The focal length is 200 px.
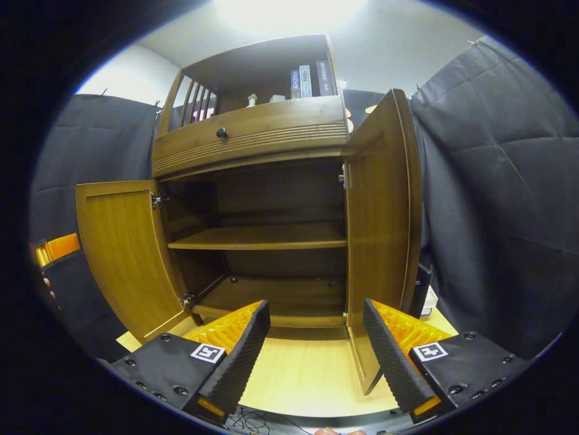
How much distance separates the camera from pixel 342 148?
13.99 inches

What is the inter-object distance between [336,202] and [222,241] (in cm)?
42.6

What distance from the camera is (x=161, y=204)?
48.5 cm

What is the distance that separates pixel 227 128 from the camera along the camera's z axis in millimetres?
391

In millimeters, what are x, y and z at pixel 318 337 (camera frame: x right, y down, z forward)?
(77, 436, 504)

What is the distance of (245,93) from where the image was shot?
2.272 ft

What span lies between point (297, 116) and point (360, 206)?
0.257 m

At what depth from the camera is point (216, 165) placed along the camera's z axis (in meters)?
0.416

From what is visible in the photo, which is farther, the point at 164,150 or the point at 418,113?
the point at 418,113

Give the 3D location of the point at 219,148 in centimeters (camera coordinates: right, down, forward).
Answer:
(-16.5, -17.9, 40.0)

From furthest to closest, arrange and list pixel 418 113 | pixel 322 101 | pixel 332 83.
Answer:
pixel 418 113
pixel 332 83
pixel 322 101

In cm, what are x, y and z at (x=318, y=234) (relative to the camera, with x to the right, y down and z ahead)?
(7.2, 4.9, 48.0)

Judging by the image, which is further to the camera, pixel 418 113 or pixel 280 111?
pixel 418 113

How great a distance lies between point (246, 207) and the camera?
75.1cm

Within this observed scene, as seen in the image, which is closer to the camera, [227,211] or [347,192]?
[347,192]

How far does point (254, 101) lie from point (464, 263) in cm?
119.0

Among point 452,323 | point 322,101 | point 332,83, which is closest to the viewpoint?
point 322,101

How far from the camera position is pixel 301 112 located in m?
0.355

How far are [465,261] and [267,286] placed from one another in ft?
2.938

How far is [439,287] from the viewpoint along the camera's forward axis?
731mm

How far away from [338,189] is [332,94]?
14.97 inches

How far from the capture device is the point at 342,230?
500 millimetres

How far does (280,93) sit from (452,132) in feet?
2.614
